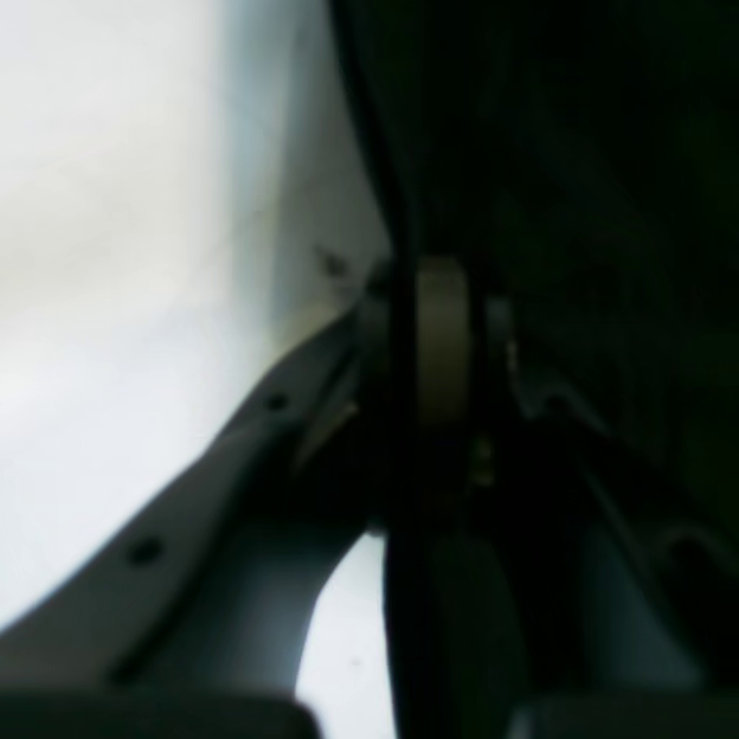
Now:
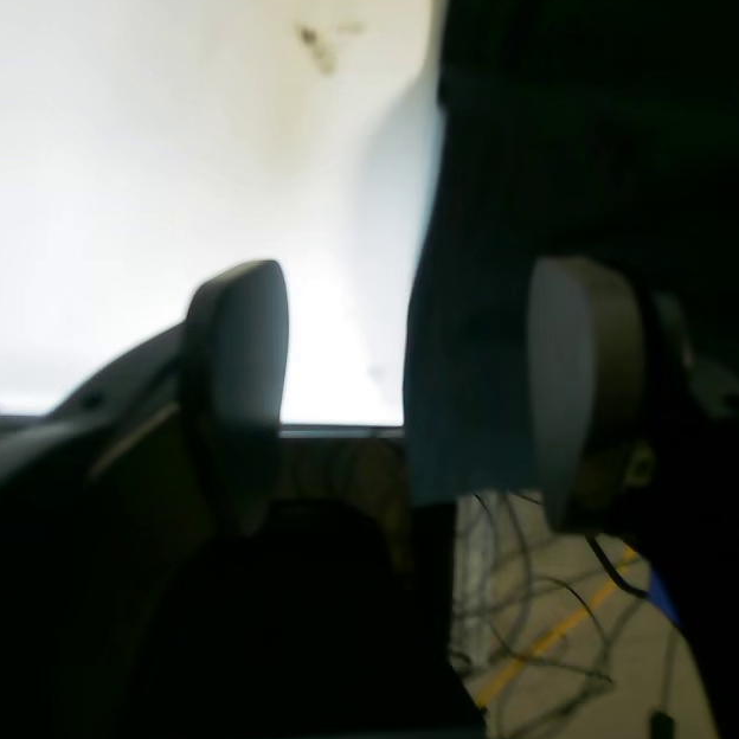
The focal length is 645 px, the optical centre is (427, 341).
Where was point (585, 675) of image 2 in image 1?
out of view
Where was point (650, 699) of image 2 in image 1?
out of view
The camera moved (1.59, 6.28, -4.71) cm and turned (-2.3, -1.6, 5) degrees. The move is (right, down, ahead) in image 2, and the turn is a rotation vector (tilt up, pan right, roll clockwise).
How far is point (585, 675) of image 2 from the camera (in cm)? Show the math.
In image 1: out of view, so can't triangulate
Estimated depth ≈ 101.9 cm
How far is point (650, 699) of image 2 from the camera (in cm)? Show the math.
In image 1: out of view, so can't triangulate
Estimated depth ≈ 104.4 cm
